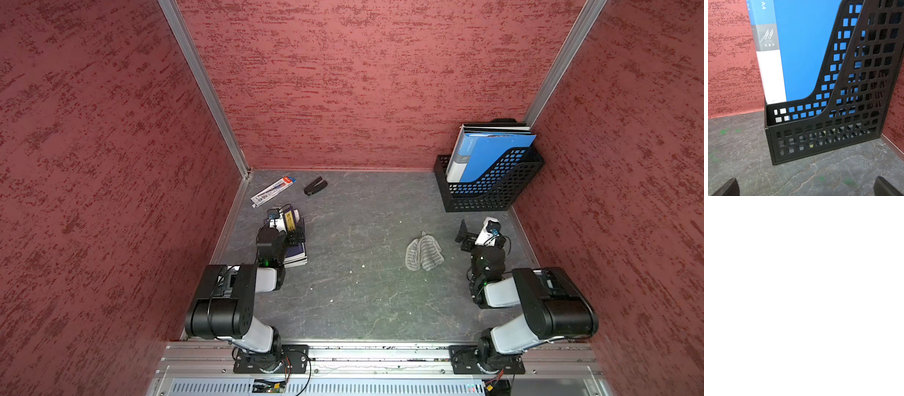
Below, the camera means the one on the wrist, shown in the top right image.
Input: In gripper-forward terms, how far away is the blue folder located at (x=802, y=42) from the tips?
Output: 23.8 centimetres along the approach axis.
